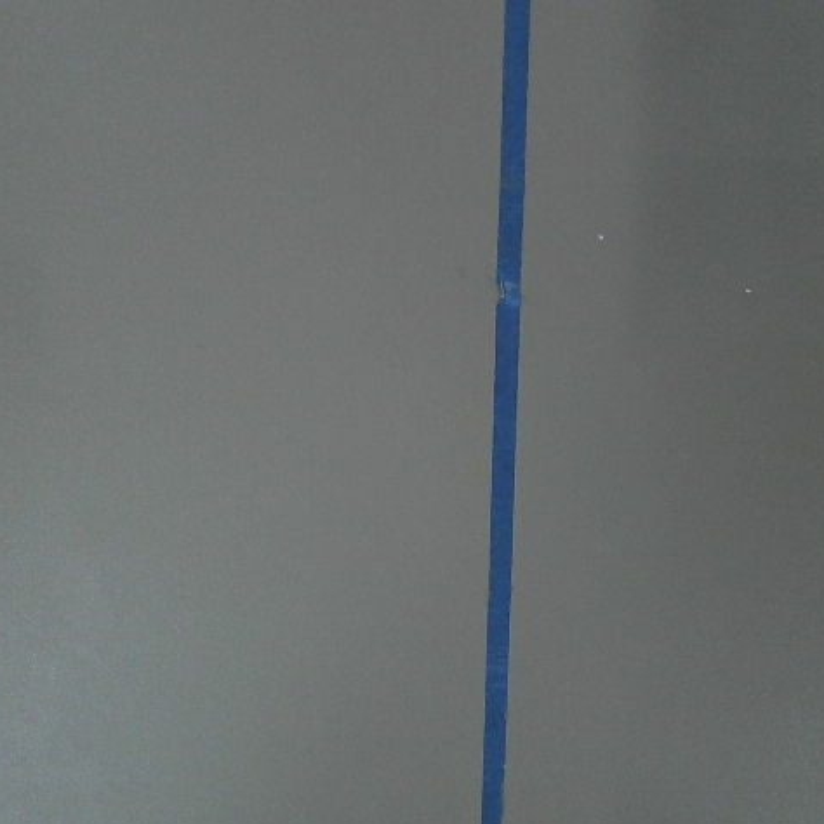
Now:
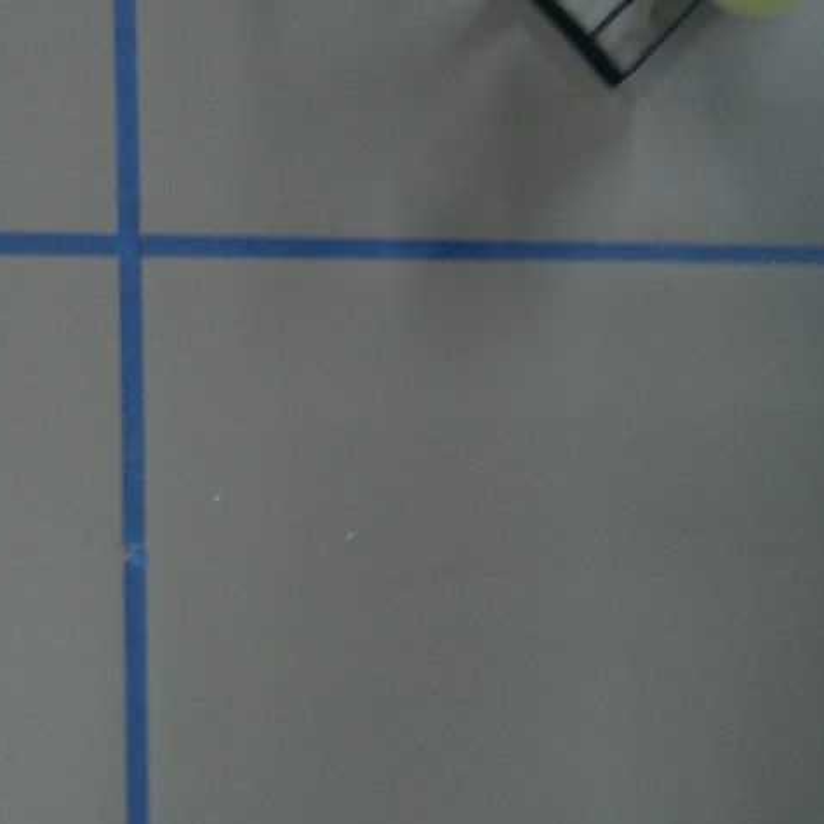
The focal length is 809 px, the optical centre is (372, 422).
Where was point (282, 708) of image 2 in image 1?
[642, 484]
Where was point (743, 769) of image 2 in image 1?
out of view
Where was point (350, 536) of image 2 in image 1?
[741, 301]
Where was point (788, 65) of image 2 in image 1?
out of view
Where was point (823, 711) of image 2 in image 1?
out of view
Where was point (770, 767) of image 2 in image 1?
out of view
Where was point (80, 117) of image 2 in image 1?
out of view
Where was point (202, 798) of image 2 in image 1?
[548, 565]
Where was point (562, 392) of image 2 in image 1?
out of view
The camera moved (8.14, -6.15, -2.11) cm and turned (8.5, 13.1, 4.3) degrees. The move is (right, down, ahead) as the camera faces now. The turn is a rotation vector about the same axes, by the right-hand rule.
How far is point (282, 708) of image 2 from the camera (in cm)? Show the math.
Same point in image 1: (642, 484)
Lens distortion: small
Corrected for the turn = (642, 484) rotated by (-8.5, -13.1, -4.3) degrees = (459, 588)
Parallax in x = 459 - 282 = 177 px
Pixels from centre = 459 - 372 = 87 px
Depth = (focal length × move right - pixels from centre × move ahead) / parallax = (809 × 8.14 - 87 × (-2.11)) / 177 = (6585.26 - (-183.57)) / 177 = 6768.83 / 177 = 38.2 cm
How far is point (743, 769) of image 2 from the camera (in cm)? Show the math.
Same point in image 1: out of view, so can't triangulate
Depth by eye ≈ 44.0 cm
